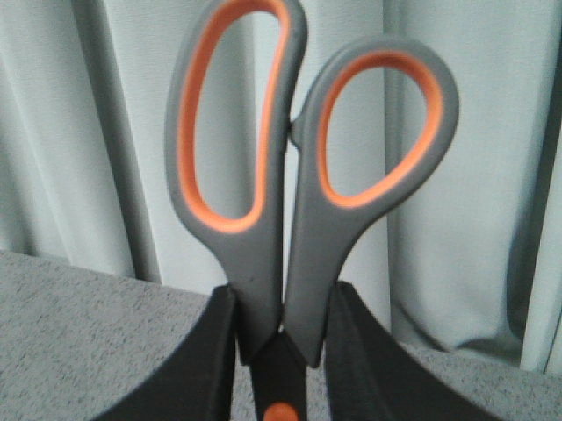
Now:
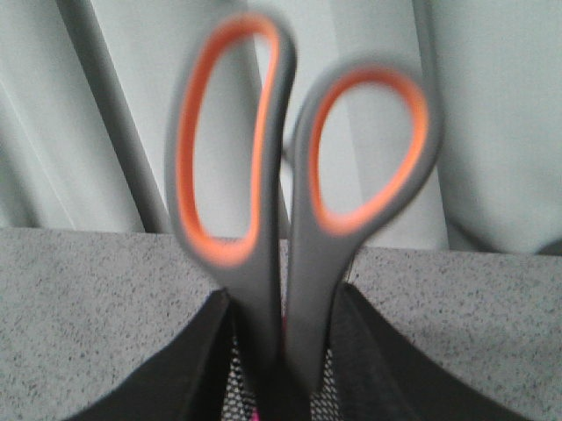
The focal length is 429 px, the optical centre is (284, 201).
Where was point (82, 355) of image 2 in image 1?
[79, 400]
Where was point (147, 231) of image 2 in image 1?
[137, 277]
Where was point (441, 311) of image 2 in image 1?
hidden
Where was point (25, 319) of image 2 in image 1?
[28, 356]
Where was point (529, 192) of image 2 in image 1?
[459, 300]
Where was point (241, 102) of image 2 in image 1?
[238, 191]
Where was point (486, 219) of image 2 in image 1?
[424, 313]
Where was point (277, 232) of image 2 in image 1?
moved
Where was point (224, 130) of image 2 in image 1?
[220, 211]
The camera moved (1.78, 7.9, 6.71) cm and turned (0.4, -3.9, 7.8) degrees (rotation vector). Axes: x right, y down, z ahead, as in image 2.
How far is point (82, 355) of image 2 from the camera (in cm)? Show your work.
In image 1: (79, 400)
Lens distortion: small
With the camera's turn undone = (79, 400) rotated by (-0.4, 3.9, -7.8) degrees = (141, 422)
Shift in y = 422 - 355 = 67 px
Pixels from centre = 422 - 201 = 221 px
Depth = (focal length * move down - pixels from centre * move ahead) / shift = (429 * 7.9 - 221 * 6.71) / 67 = (3389.1 - 1482.91) / 67 = 1906.19 / 67 = 28.5 cm
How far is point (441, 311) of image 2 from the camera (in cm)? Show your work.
In image 1: hidden, so can't triangulate
Estimated depth ~ 27.7 cm
